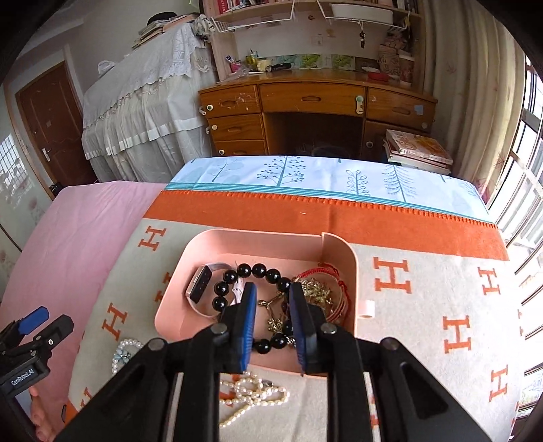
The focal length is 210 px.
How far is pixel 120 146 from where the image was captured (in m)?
1.090

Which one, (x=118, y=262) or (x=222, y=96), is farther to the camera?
(x=222, y=96)

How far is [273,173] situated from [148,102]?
1129 mm

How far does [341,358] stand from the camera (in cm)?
5.8

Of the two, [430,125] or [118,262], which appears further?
[430,125]

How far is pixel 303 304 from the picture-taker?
95 millimetres

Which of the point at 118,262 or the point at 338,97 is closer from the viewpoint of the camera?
the point at 118,262

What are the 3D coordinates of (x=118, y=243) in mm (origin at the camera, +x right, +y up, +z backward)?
(-448, -27, -486)

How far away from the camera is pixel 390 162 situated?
25.39 inches

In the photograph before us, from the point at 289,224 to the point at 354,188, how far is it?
0.126m

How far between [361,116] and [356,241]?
80.9 centimetres

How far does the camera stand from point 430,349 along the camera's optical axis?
0.469 feet

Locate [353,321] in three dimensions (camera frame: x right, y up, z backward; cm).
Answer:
(6.4, -6.8, -14.4)

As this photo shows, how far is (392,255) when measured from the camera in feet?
0.729

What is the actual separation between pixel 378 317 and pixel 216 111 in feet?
3.748

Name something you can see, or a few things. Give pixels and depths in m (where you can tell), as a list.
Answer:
- small pink roll [367, 308]: 0.161 m
- pearl necklace [251, 390]
- pink tray [257, 239]: 0.222 m
- wooden desk [315, 101]: 0.787 m
- black bead bracelet [251, 271]
- orange-bordered blanket [424, 299]: 0.179 m

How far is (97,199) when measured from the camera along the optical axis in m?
0.691

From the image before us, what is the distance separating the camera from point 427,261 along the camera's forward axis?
0.206 m
